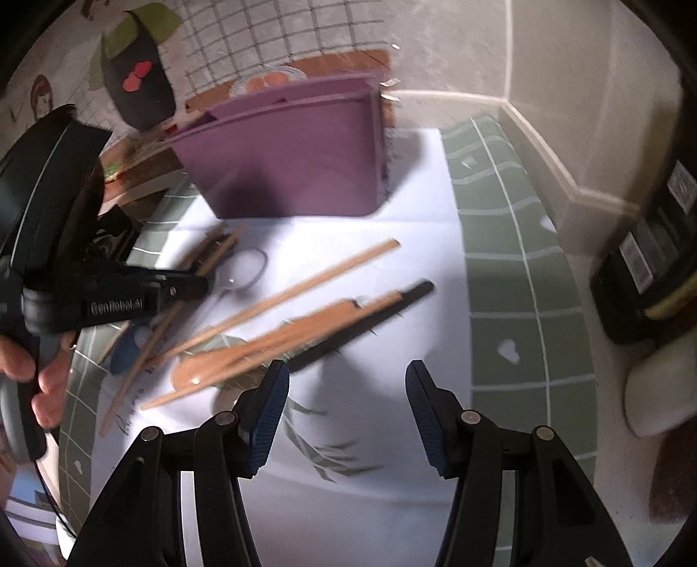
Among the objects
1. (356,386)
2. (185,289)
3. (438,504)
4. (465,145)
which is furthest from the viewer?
(465,145)

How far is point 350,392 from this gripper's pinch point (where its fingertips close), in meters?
0.025

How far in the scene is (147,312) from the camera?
0.358 feet

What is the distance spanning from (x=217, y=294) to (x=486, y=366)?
20.3cm

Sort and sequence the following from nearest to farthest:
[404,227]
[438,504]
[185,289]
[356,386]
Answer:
[438,504]
[356,386]
[185,289]
[404,227]

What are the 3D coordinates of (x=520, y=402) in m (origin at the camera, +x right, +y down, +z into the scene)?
(0.098, 0.060, 0.119)

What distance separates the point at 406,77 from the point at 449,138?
0.313ft

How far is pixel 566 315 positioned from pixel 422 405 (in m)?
0.127

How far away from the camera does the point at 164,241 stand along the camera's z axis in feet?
0.826

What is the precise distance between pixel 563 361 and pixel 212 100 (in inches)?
19.66

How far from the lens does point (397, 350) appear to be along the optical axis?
15.5cm

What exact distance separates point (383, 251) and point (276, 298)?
0.085 meters

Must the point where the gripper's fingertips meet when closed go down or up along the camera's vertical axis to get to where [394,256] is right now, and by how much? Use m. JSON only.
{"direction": "up", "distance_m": 0.065}

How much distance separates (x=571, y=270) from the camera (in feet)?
0.469

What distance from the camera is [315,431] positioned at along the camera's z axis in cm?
13.5

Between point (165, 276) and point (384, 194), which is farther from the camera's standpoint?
point (384, 194)

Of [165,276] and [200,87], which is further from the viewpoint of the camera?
[200,87]

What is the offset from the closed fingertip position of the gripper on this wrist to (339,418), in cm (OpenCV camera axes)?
(-0.5, 3.1, 0.9)

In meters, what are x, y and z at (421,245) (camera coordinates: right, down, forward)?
(0.055, -0.037, 0.192)

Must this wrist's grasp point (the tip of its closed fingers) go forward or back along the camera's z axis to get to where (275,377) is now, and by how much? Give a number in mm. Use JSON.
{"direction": "back", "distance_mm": 30}

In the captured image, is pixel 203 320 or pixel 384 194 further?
pixel 384 194

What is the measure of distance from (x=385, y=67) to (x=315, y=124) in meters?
0.195

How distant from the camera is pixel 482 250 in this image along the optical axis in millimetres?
179

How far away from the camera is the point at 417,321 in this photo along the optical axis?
0.162 metres

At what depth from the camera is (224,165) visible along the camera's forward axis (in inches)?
7.52

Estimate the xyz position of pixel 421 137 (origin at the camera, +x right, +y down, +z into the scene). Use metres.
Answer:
(0.091, -0.196, 0.281)

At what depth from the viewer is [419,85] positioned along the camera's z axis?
24.7 cm
